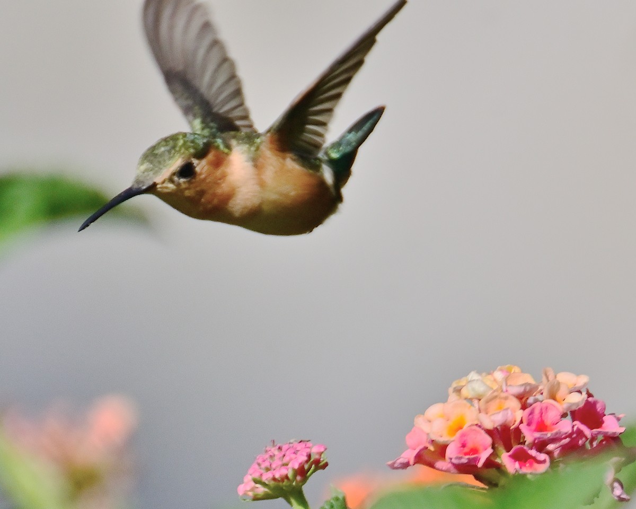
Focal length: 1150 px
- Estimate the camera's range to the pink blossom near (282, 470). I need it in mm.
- I'd estimate 187 mm.
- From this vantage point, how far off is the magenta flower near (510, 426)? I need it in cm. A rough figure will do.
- It's about 17 cm away.
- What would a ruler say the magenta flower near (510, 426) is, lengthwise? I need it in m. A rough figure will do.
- 0.03 m or so.
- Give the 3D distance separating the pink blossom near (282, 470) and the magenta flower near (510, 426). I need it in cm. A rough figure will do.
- I'd say 4 cm.
